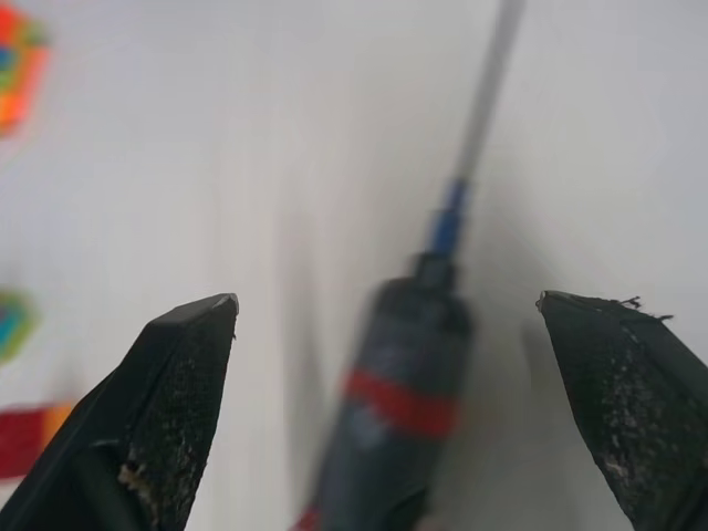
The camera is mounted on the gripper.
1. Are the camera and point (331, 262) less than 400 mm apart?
Yes.
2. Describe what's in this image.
A blurry dark-handled screwdriver with red bands lies on a white surface between two worn black gripper fingers, with some colorful items along the left edge.
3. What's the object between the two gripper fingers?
It looks like a screwdriver.
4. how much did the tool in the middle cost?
Can't tell its price from a photo.
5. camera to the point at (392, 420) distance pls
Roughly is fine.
109 mm.
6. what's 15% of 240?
15% of 240 is 36.
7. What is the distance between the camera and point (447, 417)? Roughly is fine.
113 mm.
